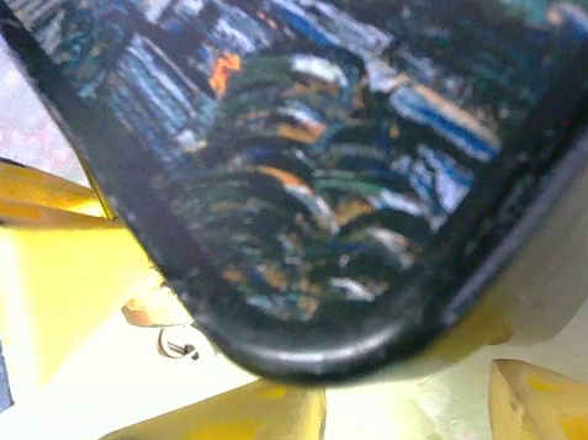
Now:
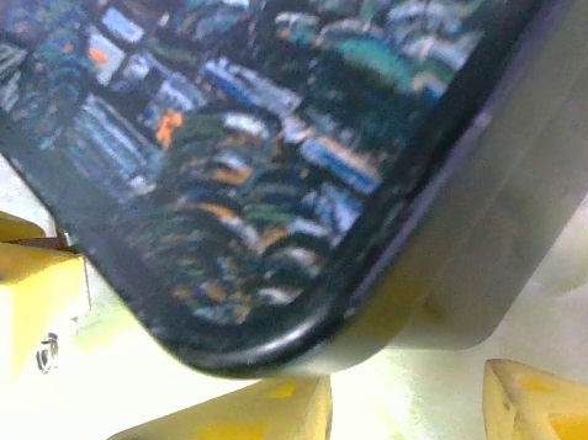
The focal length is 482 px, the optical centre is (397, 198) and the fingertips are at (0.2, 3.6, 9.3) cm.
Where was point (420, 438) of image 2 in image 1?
[458, 439]
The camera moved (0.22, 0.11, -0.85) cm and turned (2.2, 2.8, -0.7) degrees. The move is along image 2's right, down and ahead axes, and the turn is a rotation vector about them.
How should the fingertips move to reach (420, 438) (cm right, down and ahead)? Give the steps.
In image 1: (458, 439)
Lens distortion: small
With the camera's turn undone = (458, 439) rotated by (-2.2, -2.8, 0.7) degrees = (432, 462)
Disparity in y = 462 - 438 = 24 px
Pixels from centre = 462 - 198 = 264 px
Depth = (focal length * move down - pixels from centre * move ahead) / disparity = (482 * 0.11 - 264 * (-0.85)) / 24 = (53.02 - (-224.4)) / 24 = 277.42 / 24 = 11.6 cm
Right of the camera = (x - centre x) * depth / focal length = (420 - 397) * 11.6 / 482 = 0.6 cm
Down from the camera = (y - centre y) * depth / focal length = (438 - 198) * 11.6 / 482 = 5.8 cm
Offset = (right, down, depth) - fingertips = (0.6, 5.8, 11.6) - (0.2, 3.6, 9.3) = (0.4, 2.2, 2.3) cm
Between the fingers? no
